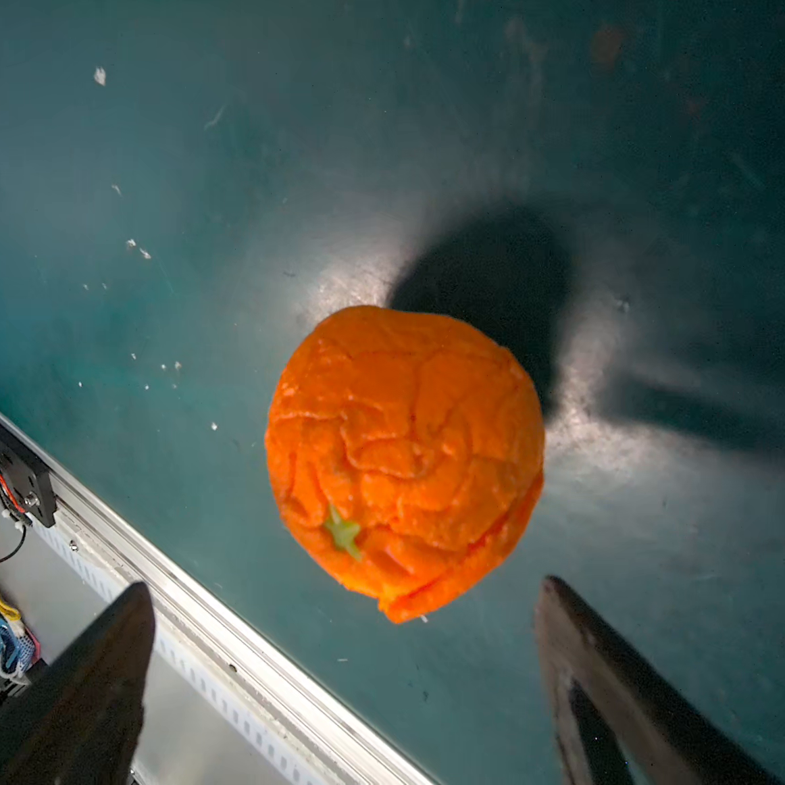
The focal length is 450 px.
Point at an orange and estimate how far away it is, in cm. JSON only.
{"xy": [402, 432], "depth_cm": 8.4}
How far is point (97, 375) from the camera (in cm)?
26.1
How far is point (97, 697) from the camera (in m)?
0.076
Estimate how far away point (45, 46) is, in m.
0.185
